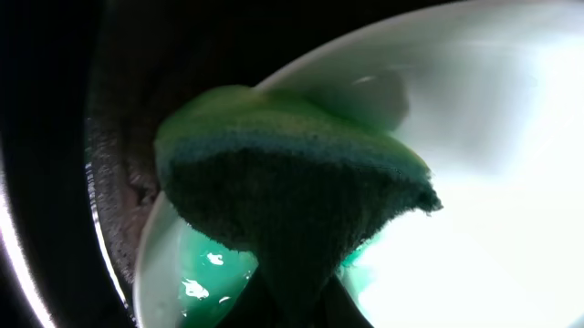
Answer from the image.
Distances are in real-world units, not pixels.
The segment joining pixel (143,207) and pixel (205,209) has a length of 2.8 centimetres.
The depth of pixel (144,194) is 9.3 centimetres.
Seen from the camera, pixel (372,21) lies at a depth of 7.1 centimetres.
